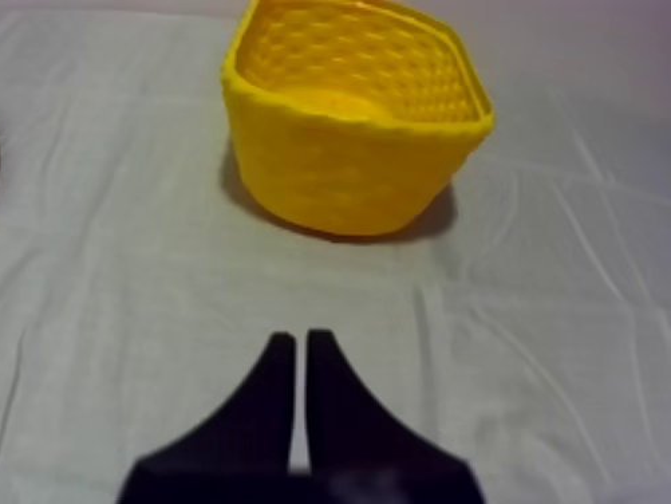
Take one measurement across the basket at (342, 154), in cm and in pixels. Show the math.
Physical span ≈ 16.8 cm
Edge pixels: (229, 117), (492, 117)
Apparent span = 492 − 229 = 263 px
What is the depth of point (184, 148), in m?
0.405
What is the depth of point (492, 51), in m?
0.620
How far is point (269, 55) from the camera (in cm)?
43.7
